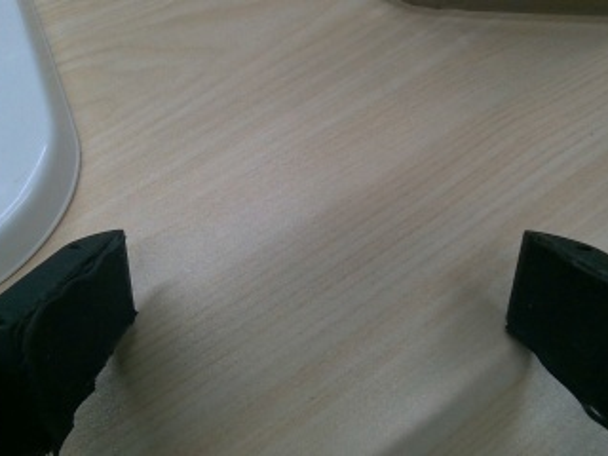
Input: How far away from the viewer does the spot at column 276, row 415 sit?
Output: ~91 millimetres.
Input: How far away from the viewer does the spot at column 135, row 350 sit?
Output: ~96 millimetres.
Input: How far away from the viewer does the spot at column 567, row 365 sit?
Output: ~78 millimetres.
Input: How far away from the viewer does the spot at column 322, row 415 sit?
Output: ~92 millimetres.
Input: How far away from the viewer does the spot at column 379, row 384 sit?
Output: ~95 millimetres.
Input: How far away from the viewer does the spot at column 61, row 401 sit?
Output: ~63 millimetres.
